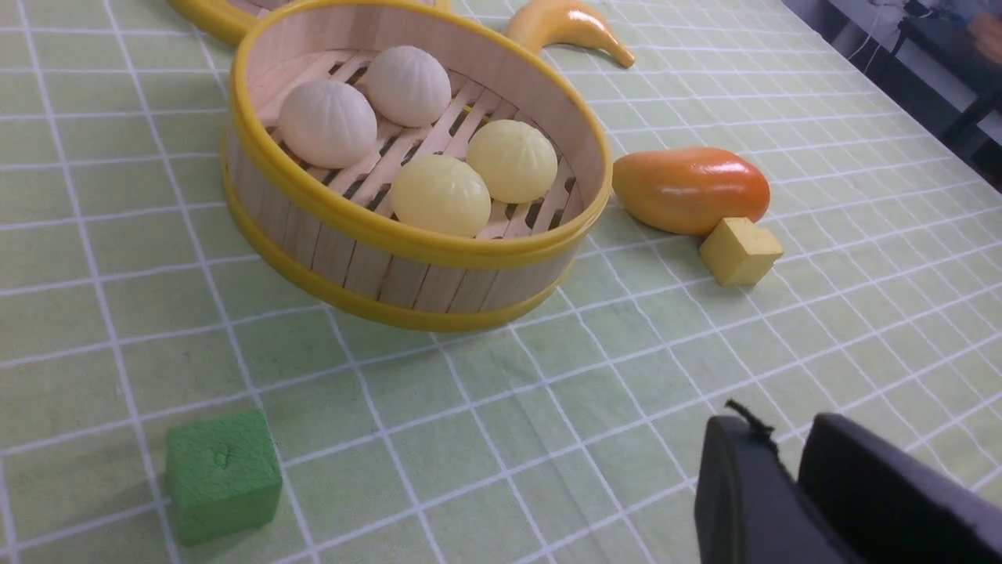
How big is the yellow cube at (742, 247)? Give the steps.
True span ≈ 4.9 cm
Opposite edges: (714, 276), (763, 227)
Span in the image = √((763 − 714)² + (276 − 227)²) = 69 px
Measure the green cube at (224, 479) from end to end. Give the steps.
True span ≈ 4.5 cm
Opposite edges: (212, 420), (235, 532)
Span in the image = √((235 − 212)² + (532 − 420)²) = 114 px
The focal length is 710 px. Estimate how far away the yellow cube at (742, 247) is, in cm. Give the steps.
Depth = focal length × true span / span in the image = 710 × 4.9 / 69 = 50.4 cm
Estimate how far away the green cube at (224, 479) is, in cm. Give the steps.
Depth = focal length × true span / span in the image = 710 × 4.5 / 114 = 28.0 cm
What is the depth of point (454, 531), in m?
0.314
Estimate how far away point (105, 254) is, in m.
0.341
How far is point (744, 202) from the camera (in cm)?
50.4
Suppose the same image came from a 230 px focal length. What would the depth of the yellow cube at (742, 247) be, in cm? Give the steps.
Depth = focal length × true span / span in the image = 230 × 4.9 / 69 = 16.3 cm
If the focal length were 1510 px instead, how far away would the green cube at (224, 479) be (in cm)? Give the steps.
Depth = focal length × true span / span in the image = 1510 × 4.5 / 114 = 59.6 cm
